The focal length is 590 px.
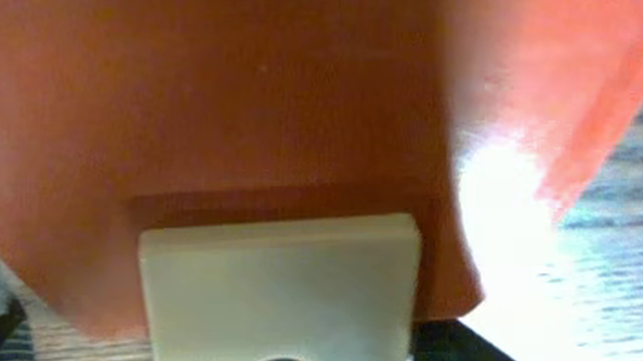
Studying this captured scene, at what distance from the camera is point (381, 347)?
7.9 cm

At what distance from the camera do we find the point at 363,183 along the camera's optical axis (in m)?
0.07

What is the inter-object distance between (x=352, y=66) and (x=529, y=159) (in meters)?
0.03

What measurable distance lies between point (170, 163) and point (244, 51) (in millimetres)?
15

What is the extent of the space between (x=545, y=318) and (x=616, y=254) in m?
0.01

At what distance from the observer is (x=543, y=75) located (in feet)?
0.22

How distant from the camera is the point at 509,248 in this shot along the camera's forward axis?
8.0 cm

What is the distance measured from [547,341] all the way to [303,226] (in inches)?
2.38

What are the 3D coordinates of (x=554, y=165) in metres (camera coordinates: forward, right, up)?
(0.074, 0.026, 0.002)

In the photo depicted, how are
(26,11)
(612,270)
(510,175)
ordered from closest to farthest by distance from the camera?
(26,11) < (510,175) < (612,270)

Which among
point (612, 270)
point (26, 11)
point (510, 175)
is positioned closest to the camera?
point (26, 11)

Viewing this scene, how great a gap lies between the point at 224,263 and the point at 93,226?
0.02 m

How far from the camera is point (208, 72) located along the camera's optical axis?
0.197 feet

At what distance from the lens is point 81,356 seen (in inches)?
3.76

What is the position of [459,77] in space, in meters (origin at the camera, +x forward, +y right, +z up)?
(0.066, 0.015, 0.011)

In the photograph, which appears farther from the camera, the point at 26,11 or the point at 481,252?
the point at 481,252

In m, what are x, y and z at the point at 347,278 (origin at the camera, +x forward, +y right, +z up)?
(0.072, 0.003, -0.011)

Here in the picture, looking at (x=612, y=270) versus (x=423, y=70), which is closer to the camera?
(x=423, y=70)

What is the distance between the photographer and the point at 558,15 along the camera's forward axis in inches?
2.56

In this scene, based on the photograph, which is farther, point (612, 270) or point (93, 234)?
point (612, 270)

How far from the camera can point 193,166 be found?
0.214 ft

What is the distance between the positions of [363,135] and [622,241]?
56 millimetres

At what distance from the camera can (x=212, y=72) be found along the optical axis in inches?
2.37
